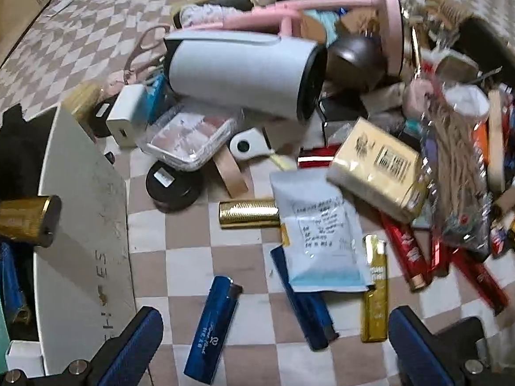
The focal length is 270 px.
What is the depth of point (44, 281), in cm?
9.4
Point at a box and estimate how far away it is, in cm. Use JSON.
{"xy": [77, 247], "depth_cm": 13.1}
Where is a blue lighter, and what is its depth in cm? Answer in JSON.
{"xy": [213, 328], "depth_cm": 17.9}
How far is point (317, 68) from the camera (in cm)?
18.9
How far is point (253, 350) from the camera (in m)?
0.182
